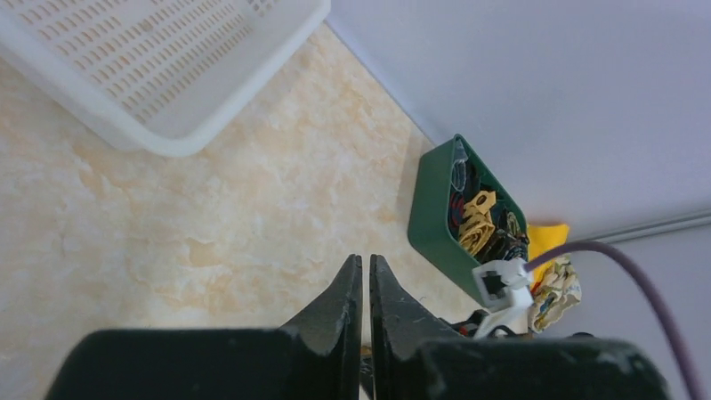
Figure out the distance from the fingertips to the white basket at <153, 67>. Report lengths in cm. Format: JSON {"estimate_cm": 36.8}
